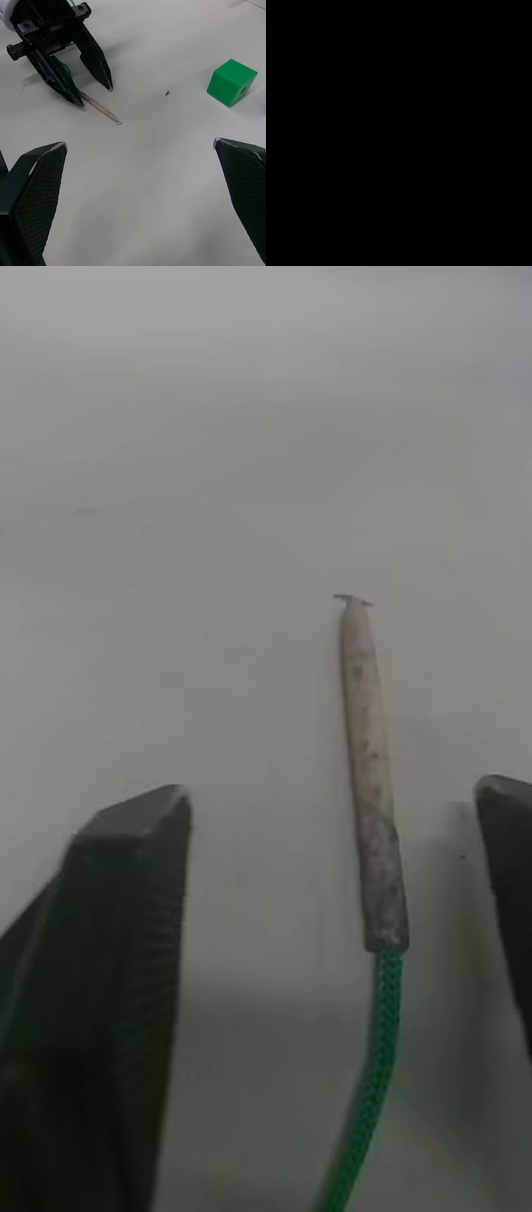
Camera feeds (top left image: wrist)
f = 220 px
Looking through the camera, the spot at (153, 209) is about 15.2 centimetres away.
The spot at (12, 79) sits 23.5 centimetres from the camera.
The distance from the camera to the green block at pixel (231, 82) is 19.7 centimetres.
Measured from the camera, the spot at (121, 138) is 19.2 centimetres away.
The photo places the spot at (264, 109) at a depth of 21.5 centimetres.
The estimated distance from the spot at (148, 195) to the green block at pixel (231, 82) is 12.4 centimetres.
